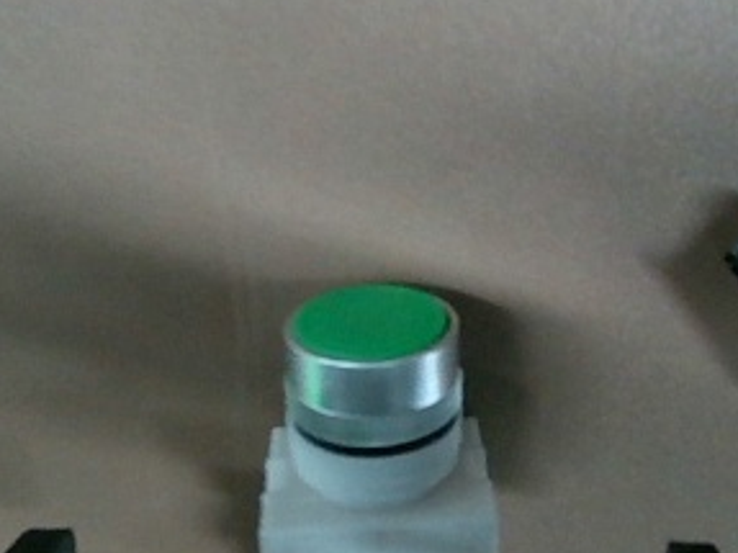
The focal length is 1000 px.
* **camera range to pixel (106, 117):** 15.4 centimetres
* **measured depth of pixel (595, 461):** 18.1 centimetres
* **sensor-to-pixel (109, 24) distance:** 14.8 centimetres
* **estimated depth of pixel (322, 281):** 16.6 centimetres
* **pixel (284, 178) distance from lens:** 15.8 centimetres
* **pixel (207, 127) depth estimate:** 15.5 centimetres
